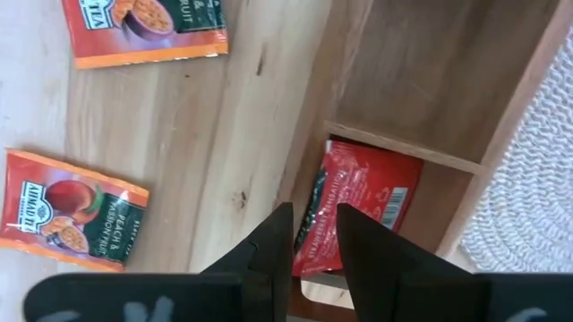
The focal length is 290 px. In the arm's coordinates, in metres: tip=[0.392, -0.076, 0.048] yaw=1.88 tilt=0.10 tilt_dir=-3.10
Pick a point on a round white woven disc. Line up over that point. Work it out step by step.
Round white woven disc: at (517, 236)
Going straight down, the gripper lands at: (311, 201)
Gap right in the picture ≈ 0.133 m
Gap up in the picture ≈ -0.044 m
Picture right, in the arm's axes = (cos(yaw), sin(yaw)) = (cos(1.88), sin(1.88)) = (-0.304, 0.953)
Picture up, in the arm's axes = (-sin(yaw), cos(yaw)) = (-0.953, -0.304)
Move = gap right × picture right + gap up × picture up = 0.133 × (-0.304, 0.953) + (-0.044) × (-0.953, -0.304) = (0.001, 0.140) m
Target = tip + move = (0.392, -0.076) + (0.001, 0.140) = (0.393, 0.064) m
Distance to move = √(0.001² + 0.140²) = 0.140 m
Lined up before the move (within 0.02 m)? 0.140 ≥ 0.02, so no
